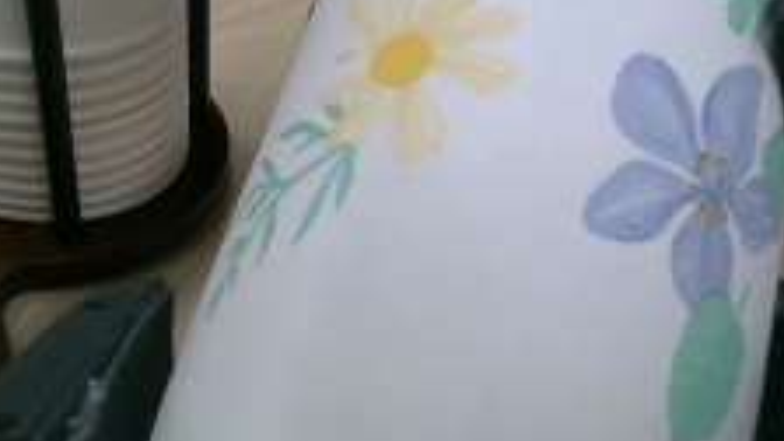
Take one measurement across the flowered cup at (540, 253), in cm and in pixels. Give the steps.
True size ≈ 5.3 cm
Opposite edges: (232, 222), (775, 278)
Size in pixels = √((775 - 232)² + (278 - 222)²) = 546 px
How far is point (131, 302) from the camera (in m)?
0.09
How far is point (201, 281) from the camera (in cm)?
21.5
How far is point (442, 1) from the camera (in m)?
0.07
